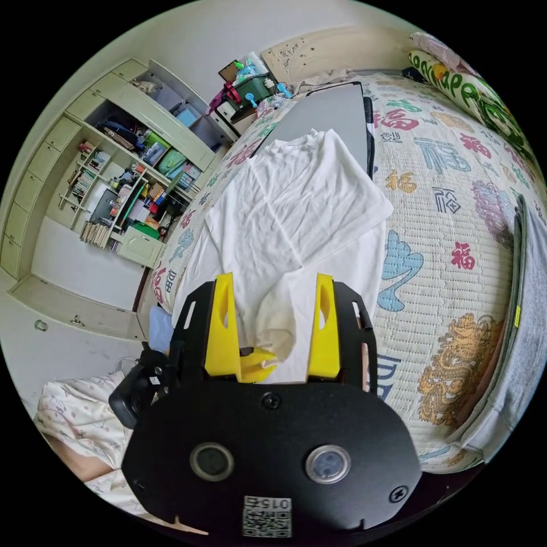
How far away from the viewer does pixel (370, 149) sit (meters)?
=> It's 0.403 m away.
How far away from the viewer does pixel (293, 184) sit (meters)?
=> It's 0.507 m away.
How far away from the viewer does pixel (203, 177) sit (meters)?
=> It's 3.131 m away.
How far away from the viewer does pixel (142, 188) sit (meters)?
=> It's 2.293 m away.
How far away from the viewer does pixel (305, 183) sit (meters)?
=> It's 0.476 m away.
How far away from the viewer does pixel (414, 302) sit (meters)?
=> It's 0.262 m away.
